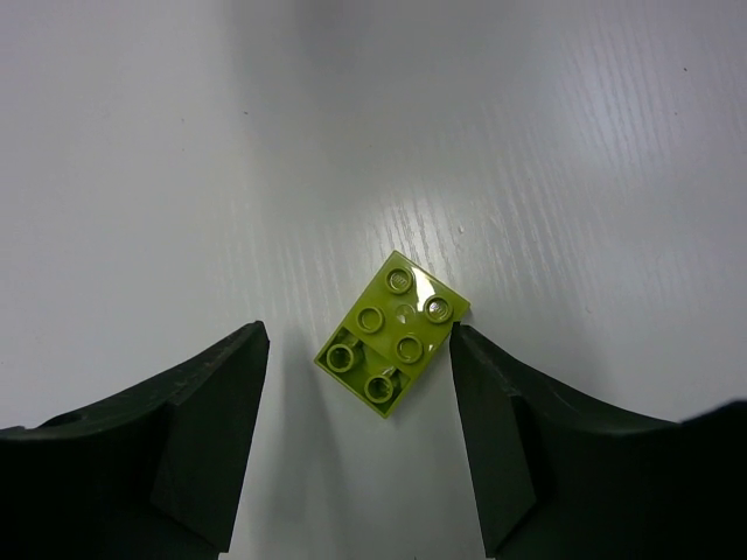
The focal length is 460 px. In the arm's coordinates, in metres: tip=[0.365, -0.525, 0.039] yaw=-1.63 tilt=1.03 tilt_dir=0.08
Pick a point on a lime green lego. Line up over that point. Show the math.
Lime green lego: at (382, 347)
Spot straight below the gripper: (363, 337)
Error right in the image ~ 0.006 m
Error up in the image ~ -0.003 m
Image right, in the arm's axes = (cos(yaw), sin(yaw)) = (cos(-1.63), sin(-1.63)) = (-0.059, -0.998)
Image up, in the arm's axes = (-sin(yaw), cos(yaw)) = (0.998, -0.059)
Move = error right * image right + error up * image up = 0.006 * (-0.059, -0.998) + (-0.003) * (0.998, -0.059) = (-0.003, -0.006) m
New position = tip + move = (0.365, -0.525) + (-0.003, -0.006) = (0.362, -0.531) m
Length of the move = sqrt((-0.003)**2 + (-0.006)**2) = 0.007 m
Lined up to begin with (within 0.02 m)? 0.007 < 0.02, so yes
